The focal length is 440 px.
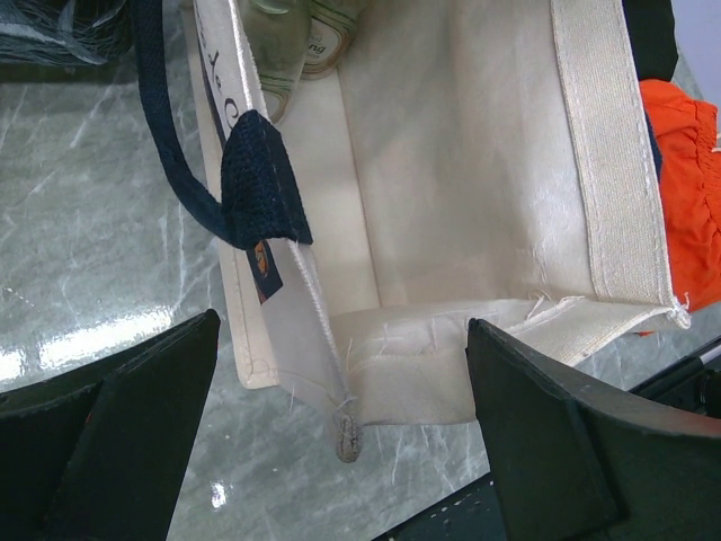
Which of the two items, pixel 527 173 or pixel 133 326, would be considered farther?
pixel 133 326

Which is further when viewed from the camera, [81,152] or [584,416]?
[81,152]

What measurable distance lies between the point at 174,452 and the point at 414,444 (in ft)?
0.960

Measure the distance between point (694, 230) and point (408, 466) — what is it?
443 millimetres

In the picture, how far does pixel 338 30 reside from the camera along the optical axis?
0.355 metres

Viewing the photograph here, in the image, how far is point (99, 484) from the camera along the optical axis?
0.277 ft

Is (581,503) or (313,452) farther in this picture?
(313,452)

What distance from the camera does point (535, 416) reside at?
8.9cm

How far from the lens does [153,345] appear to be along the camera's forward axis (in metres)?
0.113

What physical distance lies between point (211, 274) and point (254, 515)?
184 mm

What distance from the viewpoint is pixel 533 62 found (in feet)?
0.701

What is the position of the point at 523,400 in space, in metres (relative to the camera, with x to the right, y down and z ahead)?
(0.036, 0.028, 0.095)

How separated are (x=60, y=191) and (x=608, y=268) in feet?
1.189

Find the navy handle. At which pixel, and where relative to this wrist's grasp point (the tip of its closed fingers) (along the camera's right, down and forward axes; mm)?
(252, 186), offset (-23, -42, -28)

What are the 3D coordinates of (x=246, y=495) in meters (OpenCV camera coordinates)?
(-0.084, 0.164, 0.324)

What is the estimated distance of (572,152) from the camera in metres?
0.197

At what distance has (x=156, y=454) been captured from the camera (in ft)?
0.350

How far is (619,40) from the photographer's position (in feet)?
0.606
